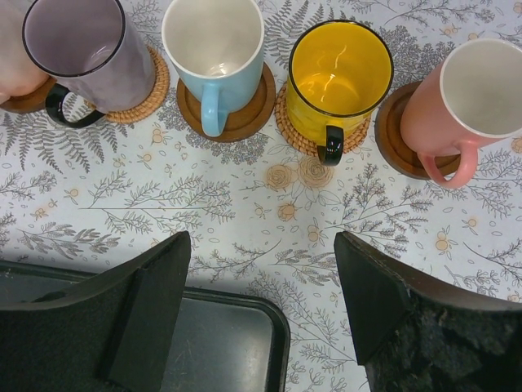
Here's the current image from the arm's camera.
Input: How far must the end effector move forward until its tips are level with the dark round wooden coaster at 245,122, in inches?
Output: It's 8.1in.
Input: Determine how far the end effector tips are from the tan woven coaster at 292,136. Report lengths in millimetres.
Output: approx 220mm
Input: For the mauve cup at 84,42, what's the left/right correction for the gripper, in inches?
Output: I'd say 7.2in left.
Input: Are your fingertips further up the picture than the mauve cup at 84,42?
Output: No.
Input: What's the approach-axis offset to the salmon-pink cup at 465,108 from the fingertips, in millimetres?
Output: Still 177mm.
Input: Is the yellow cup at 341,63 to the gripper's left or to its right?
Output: The answer is right.
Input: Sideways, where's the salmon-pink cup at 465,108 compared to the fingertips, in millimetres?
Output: I'd say 190mm right.
